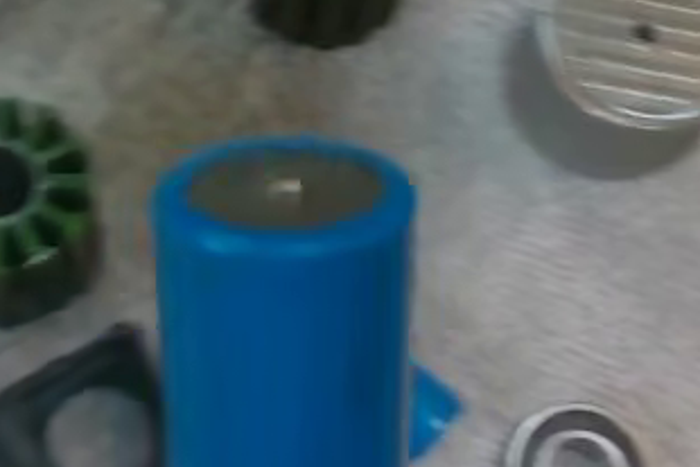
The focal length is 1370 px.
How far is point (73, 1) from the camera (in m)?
0.35
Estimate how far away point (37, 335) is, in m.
0.31
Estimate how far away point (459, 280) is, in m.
0.32
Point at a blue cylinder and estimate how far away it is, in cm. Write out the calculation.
Location: (285, 233)
Edges: (165, 413), (407, 413)
Apparent size = 407 - 165 = 242 px
Real size ≈ 1.4 cm
Depth = focal length * real size / apparent size = 1370 * 1.4 / 242 = 7.9 cm
